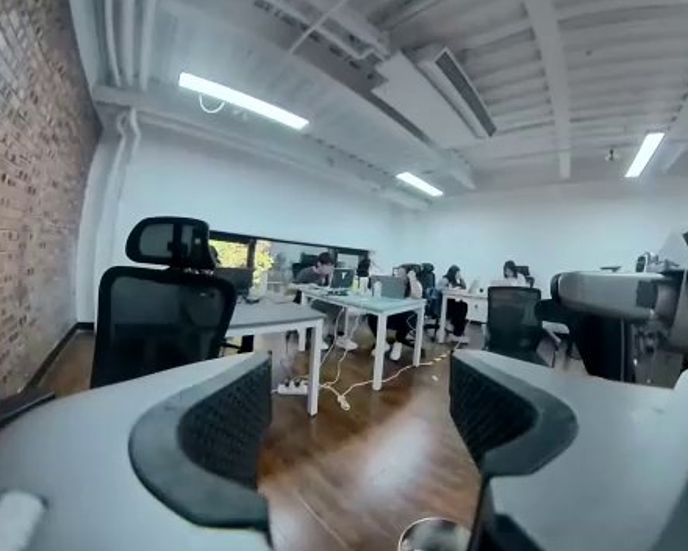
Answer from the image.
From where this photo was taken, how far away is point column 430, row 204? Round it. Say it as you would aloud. Fifteen feet
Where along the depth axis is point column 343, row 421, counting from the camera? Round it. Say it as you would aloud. Five feet
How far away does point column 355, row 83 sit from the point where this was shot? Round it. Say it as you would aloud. Six feet
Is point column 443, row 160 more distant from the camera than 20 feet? No
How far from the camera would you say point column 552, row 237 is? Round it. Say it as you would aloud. Ten feet
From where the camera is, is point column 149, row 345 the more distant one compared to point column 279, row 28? No
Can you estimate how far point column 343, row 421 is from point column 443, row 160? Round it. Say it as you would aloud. Eleven feet
